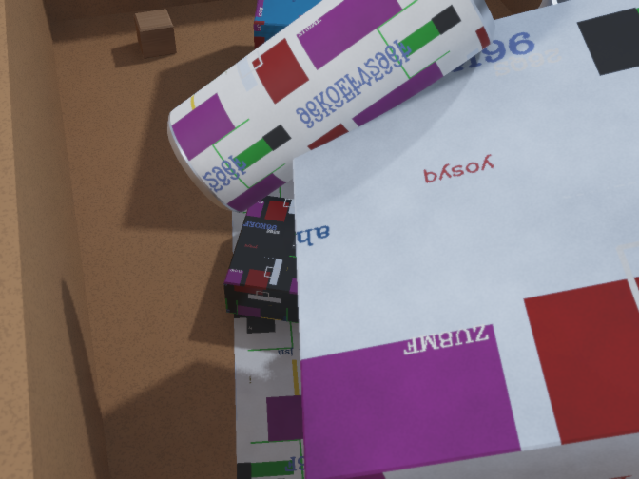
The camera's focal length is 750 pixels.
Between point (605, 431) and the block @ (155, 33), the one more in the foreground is point (605, 431).
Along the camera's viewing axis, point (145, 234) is forty-seven centimetres out.
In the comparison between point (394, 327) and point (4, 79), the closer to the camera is point (394, 327).
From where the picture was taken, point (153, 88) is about fifty-seven centimetres away.
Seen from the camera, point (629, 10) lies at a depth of thirty centimetres.
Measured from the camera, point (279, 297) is forty-one centimetres away.
